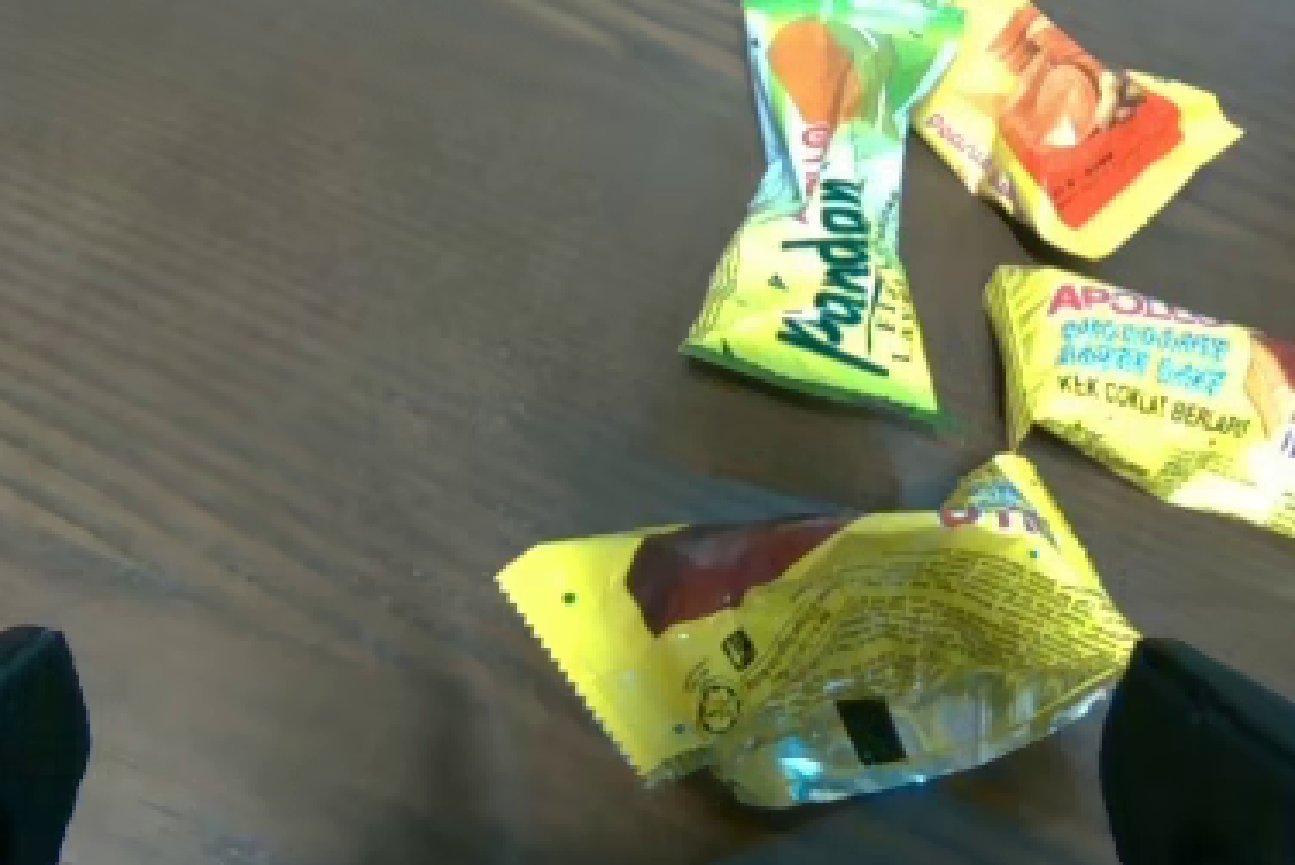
Before I do anything, I need to know how wide the yellow snack packet at pixel <828, 656> is. -> 0.045m
Measure the yellow snack packet at pixel <828, 656> for me, longest side. -> 0.092m
How far from the camera would you say the yellow snack packet at pixel <828, 656> is? -> 0.181m
